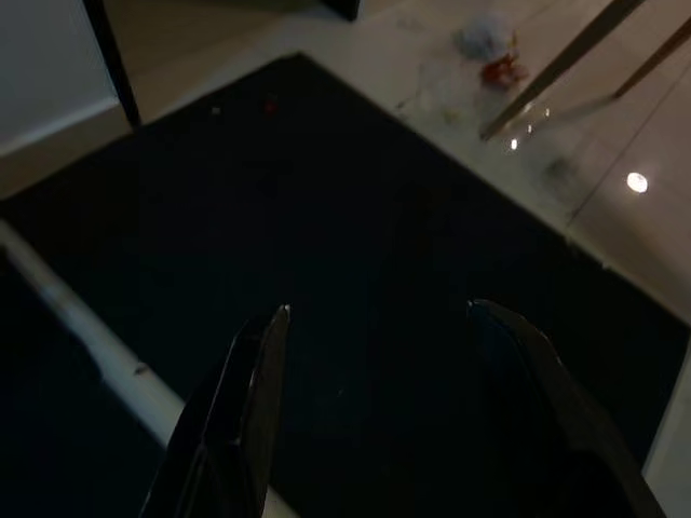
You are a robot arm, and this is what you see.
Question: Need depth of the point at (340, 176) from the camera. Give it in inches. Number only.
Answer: 39.1

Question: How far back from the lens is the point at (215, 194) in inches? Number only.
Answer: 36.4

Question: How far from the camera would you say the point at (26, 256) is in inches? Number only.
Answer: 31.4

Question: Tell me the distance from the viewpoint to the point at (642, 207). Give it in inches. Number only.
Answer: 43.8

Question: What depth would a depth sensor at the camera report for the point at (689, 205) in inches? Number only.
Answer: 45.1

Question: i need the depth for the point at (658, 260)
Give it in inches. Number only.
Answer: 40.6

